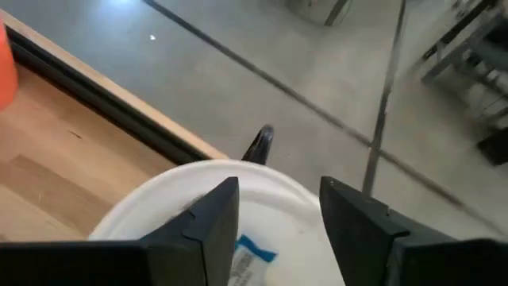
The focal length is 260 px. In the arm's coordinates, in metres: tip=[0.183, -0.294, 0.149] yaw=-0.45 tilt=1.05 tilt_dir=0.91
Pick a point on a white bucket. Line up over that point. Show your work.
White bucket: pixel (281, 221)
Spot straight below the gripper: (210, 265)
Error right in the picture ~ 0.027 m
Error up in the picture ~ 0.011 m
Picture right, in the arm's axes = (cos(yaw), sin(yaw)) = (cos(-0.45), sin(-0.45)) = (0.900, -0.435)
Picture up, in the arm's axes = (-sin(yaw), cos(yaw)) = (0.435, 0.900)
Move = error right * picture right + error up * picture up = 0.027 * (0.900, -0.435) + 0.011 * (0.435, 0.900) = (0.029, -0.002) m
Target = tip + move = (0.183, -0.294) + (0.029, -0.002) = (0.212, -0.296) m
Distance to move = sqrt(0.029**2 + (-0.002)**2) = 0.029 m
Lined up to begin with (within 0.02 m)? 0.029 >= 0.02, so no
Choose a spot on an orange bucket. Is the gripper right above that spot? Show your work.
Orange bucket: pixel (8, 67)
Spot straight below the gripper: (210, 265)
Error right in the picture ~ -0.204 m
Error up in the picture ~ 0.136 m
Picture right, in the arm's axes = (cos(yaw), sin(yaw)) = (cos(-0.45), sin(-0.45)) = (0.900, -0.435)
Picture up, in the arm's axes = (-sin(yaw), cos(yaw)) = (0.435, 0.900)
Move = error right * picture right + error up * picture up = -0.204 * (0.900, -0.435) + 0.136 * (0.435, 0.900) = (-0.124, 0.211) m
Target = tip + move = (0.183, -0.294) + (-0.124, 0.211) = (0.059, -0.083) m
Distance to move = sqrt((-0.124)**2 + 0.211**2) = 0.245 m
Lined up (within 0.02 m)? 0.245 >= 0.02, so no
